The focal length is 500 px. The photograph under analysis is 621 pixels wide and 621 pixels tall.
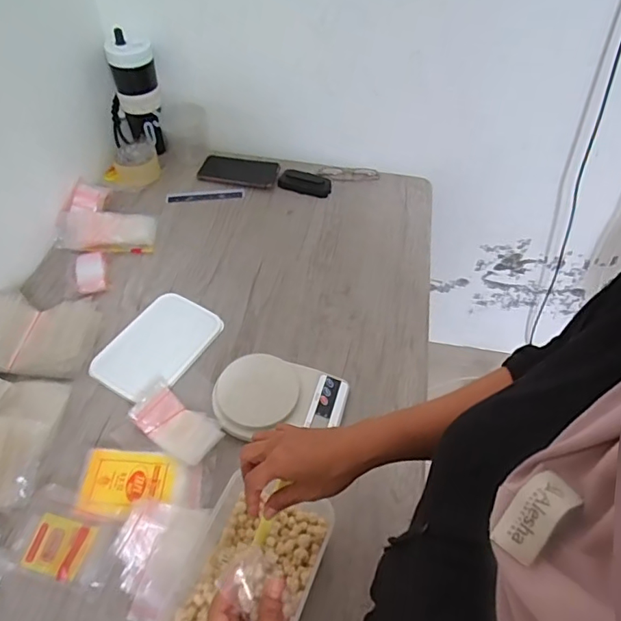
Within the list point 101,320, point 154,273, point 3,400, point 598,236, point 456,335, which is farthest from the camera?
point 456,335

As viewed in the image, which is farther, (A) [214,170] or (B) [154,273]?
(A) [214,170]

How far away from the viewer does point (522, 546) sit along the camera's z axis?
0.229 metres

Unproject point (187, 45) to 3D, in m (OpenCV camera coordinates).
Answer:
(-0.227, -0.489, 0.904)

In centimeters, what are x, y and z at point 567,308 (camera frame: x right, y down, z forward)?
(69.6, -0.6, 134.6)

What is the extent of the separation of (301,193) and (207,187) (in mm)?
192

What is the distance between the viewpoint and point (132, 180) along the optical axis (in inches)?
39.19

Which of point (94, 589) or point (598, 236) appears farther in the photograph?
point (598, 236)

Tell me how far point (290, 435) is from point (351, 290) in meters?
0.382

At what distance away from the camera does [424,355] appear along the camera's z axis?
0.784 metres

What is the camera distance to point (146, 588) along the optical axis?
1.853 ft

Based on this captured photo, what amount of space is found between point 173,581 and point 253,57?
823 millimetres

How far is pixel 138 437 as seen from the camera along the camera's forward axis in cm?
69.0

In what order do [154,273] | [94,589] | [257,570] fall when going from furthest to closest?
[154,273], [94,589], [257,570]

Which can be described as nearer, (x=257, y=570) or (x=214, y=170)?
(x=257, y=570)

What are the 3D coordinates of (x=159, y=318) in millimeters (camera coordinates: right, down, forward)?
(-239, 13, 793)

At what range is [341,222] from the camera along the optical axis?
93.9cm

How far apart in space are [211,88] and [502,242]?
76.0cm

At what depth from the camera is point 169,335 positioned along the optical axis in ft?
2.559

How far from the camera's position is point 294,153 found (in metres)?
1.138

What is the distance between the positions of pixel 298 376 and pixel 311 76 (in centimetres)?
56.2

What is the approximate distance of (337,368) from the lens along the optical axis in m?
0.770

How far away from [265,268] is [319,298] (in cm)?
11.7
